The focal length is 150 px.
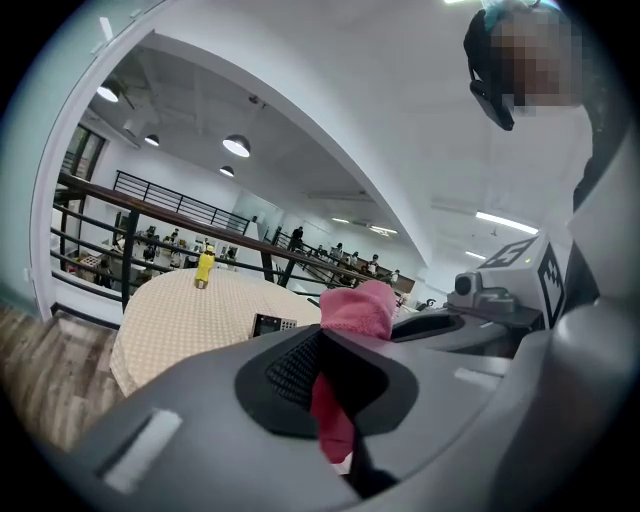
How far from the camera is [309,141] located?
11.406 feet

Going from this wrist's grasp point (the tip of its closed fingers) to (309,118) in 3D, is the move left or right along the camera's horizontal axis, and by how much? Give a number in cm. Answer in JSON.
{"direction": "left", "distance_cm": 11.9}

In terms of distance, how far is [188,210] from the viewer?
471.9 centimetres

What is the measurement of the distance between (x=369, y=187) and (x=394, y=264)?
508.4cm

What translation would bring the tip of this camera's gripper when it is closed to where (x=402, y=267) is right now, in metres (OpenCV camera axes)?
(3.467, 0.555, 5.908)

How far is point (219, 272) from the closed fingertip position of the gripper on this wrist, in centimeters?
104.6

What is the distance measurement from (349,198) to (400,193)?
3209 millimetres

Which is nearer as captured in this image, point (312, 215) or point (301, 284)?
point (301, 284)

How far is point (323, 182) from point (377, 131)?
4.03m

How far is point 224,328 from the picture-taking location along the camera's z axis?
1.578ft

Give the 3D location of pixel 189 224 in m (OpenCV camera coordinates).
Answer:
(-0.944, -0.207, 0.871)

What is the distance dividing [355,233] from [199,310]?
24.148 feet

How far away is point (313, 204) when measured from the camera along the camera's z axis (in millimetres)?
7522

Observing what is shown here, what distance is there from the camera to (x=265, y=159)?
509.4 cm

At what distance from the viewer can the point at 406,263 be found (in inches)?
234.90

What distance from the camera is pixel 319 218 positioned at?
7820 millimetres

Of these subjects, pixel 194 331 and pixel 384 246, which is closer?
pixel 194 331

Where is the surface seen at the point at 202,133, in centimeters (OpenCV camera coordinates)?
(-400.7, -405.0, 347.6)

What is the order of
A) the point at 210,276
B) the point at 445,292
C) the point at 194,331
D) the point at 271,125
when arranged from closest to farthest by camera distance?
the point at 194,331 < the point at 210,276 < the point at 271,125 < the point at 445,292

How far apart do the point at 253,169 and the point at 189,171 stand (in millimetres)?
2566

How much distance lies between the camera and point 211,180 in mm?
4954

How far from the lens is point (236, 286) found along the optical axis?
32.51 inches

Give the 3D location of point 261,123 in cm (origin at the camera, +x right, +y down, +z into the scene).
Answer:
(-161.3, -350.3, 316.4)

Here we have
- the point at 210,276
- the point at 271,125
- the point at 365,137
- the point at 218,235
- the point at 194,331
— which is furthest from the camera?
the point at 271,125

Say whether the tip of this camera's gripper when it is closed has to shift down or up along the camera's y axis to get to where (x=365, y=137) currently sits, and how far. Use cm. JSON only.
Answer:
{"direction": "up", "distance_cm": 157.0}

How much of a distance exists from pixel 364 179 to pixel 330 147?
25.43 inches
